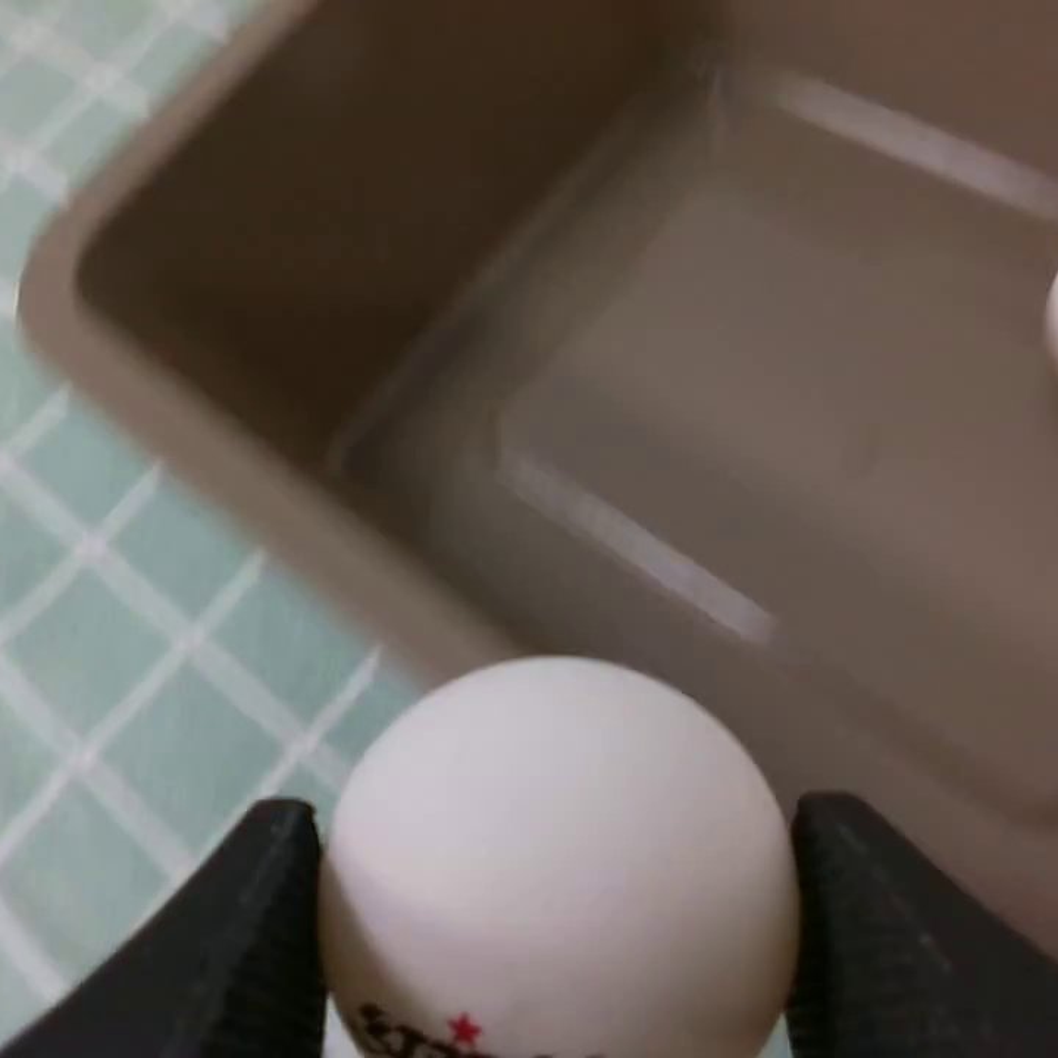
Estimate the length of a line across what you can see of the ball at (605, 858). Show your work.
True size ≈ 3.6 cm
Edge pixels: (325, 858), (792, 858)
Apparent size = 792 - 325 = 467 px
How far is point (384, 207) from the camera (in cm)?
34.0
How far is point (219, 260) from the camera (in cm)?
31.1
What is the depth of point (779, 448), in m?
0.319
